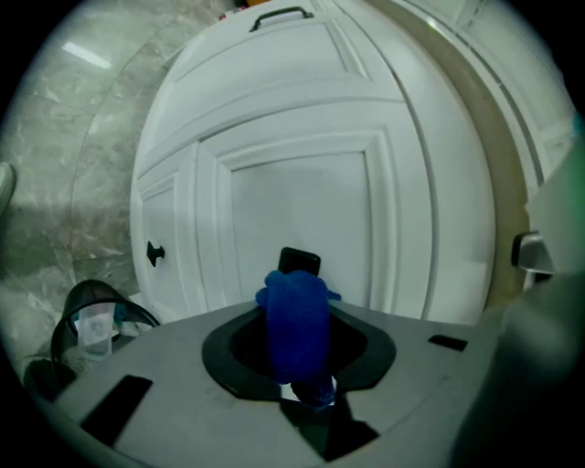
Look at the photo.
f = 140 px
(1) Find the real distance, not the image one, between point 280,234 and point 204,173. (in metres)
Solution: 0.108 metres.
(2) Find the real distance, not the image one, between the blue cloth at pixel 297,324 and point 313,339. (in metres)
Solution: 0.013 metres.
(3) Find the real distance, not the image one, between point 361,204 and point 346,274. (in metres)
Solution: 0.058 metres.
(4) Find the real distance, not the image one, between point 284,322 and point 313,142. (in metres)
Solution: 0.131 metres.
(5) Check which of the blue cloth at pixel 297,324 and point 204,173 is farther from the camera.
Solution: Point 204,173.
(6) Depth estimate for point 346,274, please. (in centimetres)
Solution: 10.7 centimetres.
